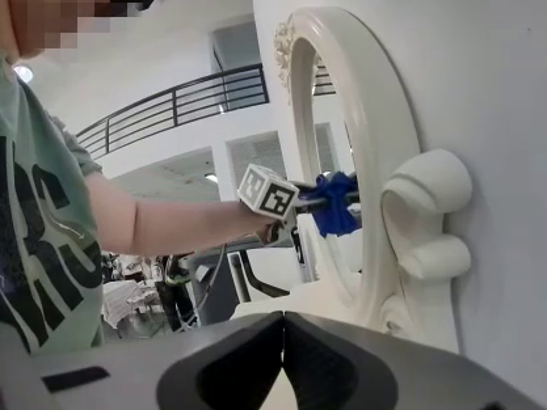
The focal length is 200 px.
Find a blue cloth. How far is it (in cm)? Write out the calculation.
Location: (333, 219)
Edge pixels: (327, 176), (332, 234)
Apparent size = √((332 - 327)² + (234 - 176)²) = 58 px
Real size ≈ 12.0 cm
Distance from the camera = focal length · real size / apparent size = 200 · 12.0 / 58 = 41.4 cm
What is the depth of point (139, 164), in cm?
274.4
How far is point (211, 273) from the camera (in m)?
1.028
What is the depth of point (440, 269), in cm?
11.5
